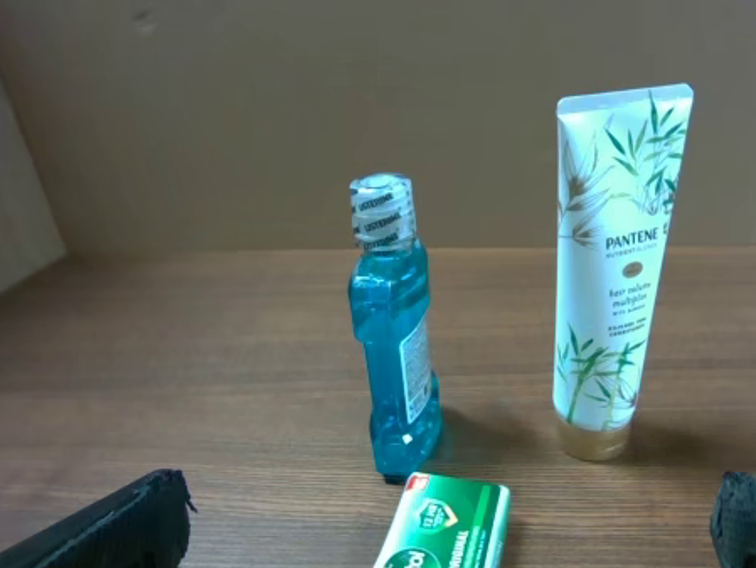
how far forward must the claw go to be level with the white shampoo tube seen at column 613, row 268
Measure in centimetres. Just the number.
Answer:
18.7
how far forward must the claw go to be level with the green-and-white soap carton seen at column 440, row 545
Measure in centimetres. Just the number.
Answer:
11.2
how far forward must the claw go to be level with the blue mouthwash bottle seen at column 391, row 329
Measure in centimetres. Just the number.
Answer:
17.3
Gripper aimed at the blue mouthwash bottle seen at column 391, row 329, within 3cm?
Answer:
Nope
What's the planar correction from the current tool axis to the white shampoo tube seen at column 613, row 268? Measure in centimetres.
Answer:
right by 8.2; down by 3.4
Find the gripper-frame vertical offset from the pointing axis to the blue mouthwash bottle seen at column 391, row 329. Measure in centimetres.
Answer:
down by 6.1
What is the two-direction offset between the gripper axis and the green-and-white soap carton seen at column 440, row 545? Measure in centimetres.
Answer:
left by 0.6; down by 14.5
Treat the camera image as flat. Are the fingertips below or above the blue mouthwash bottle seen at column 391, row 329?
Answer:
Below
